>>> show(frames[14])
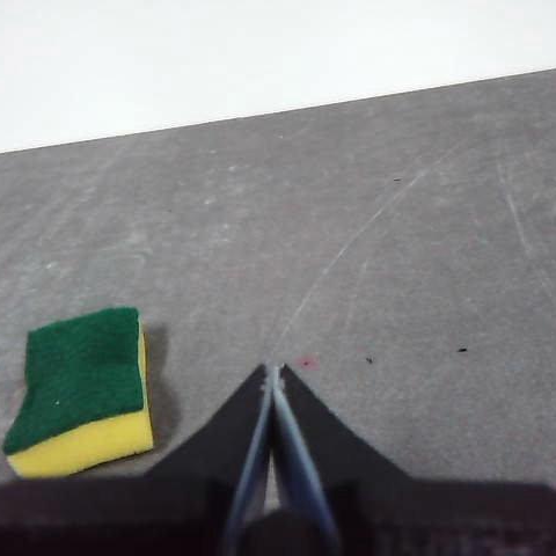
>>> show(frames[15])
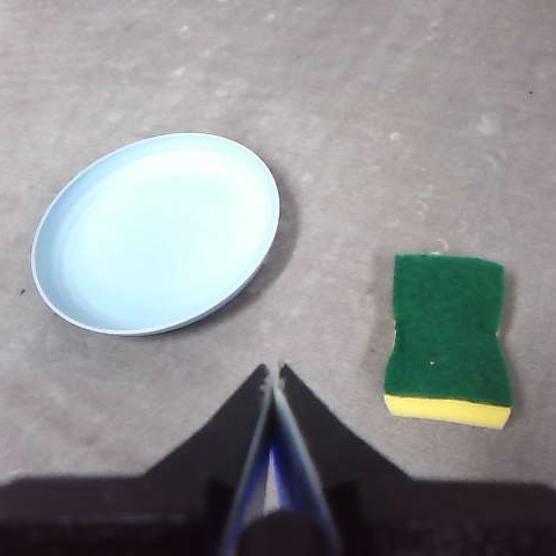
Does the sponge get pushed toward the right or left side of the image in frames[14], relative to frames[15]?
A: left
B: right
A: left
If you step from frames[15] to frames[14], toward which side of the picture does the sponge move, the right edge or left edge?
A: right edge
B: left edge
B: left edge
